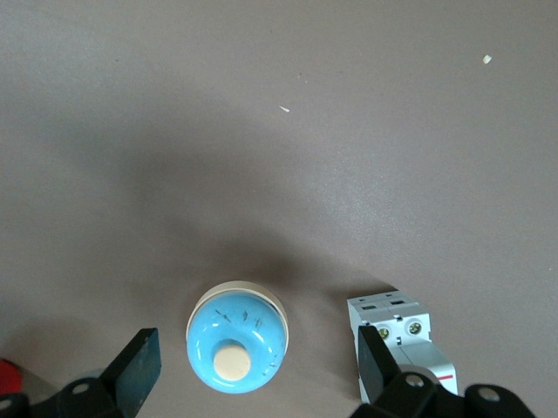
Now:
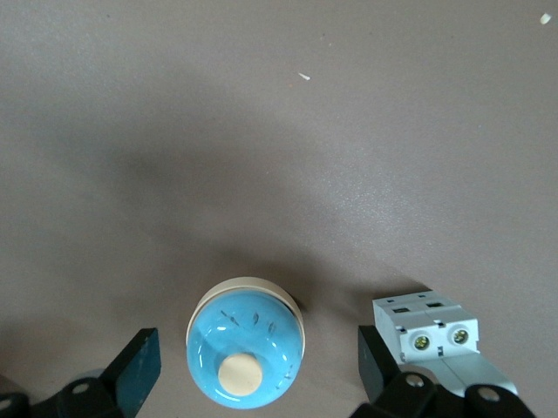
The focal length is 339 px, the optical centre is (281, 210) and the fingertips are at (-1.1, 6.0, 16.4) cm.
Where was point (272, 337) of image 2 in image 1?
[259, 331]
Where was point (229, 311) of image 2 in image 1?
[223, 310]
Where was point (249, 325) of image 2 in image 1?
[240, 321]
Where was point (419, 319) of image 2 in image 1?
[383, 314]
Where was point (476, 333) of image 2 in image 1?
[428, 325]
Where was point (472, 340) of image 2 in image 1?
[424, 331]
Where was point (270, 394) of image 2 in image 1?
[258, 379]
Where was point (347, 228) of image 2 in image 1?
[324, 238]
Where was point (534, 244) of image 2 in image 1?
[484, 249]
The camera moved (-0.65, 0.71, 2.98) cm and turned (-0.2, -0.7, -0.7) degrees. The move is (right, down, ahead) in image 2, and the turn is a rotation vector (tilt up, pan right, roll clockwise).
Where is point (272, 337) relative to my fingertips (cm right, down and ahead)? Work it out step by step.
In image 1: (259, 331)
Lens distortion: small
Without the rotation = (259, 331) rotated by (0.2, 0.7, 0.7) degrees = (262, 329)
Shift in x = 262 - 272 = -10 px
Pixels from centre = 262 - 281 = -19 px
Depth = (focal length * move right - pixels from centre * move ahead) / shift = (339 * (-0.65) - (-19) * 2.98) / (-10) = (-220.35 - (-56.62)) / (-10) = -163.73 / (-10) = 16.4 cm
Right of the camera = (x - centre x) * depth / focal length = (272 - 281) * 16.4 / 339 = -0.4 cm
Down from the camera = (y - centre y) * depth / focal length = (337 - 210) * 16.4 / 339 = 6.1 cm
Offset = (right, down, depth) - fingertips = (-0.4, 6.1, 16.4) - (-1.1, 6.0, 16.4) = (0.7, 0.1, 0.0) cm
Between the fingers? yes
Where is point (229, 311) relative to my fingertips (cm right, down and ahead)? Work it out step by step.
In image 1: (223, 310)
Lens distortion: small
Without the rotation = (223, 310) rotated by (0.2, 0.7, 0.7) degrees = (226, 308)
Shift in x = 226 - 229 = -3 px, too small to triangulate
Depth by eye ≈ 16.0 cm
Right of the camera = (x - centre x) * depth / focal length = (229 - 281) * 16.0 / 339 = -2.5 cm
Down from the camera = (y - centre y) * depth / focal length = (311 - 210) * 16.0 / 339 = 4.8 cm
Offset = (right, down, depth) - fingertips = (-2.5, 4.8, 16.0) - (-1.1, 6.0, 16.4) = (-1.4, -1.2, -0.4) cm
Between the fingers? maybe
